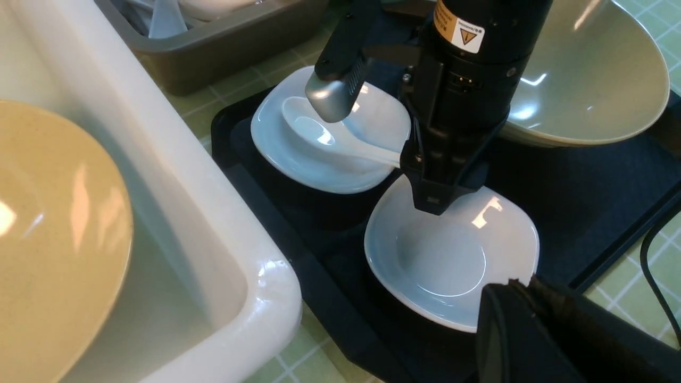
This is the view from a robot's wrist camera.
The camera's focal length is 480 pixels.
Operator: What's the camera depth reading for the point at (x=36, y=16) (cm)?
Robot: 36.7 cm
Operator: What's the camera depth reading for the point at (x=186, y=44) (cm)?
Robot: 37.8 cm
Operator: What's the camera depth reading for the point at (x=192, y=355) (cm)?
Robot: 20.0 cm
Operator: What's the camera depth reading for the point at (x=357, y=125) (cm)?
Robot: 44.4 cm
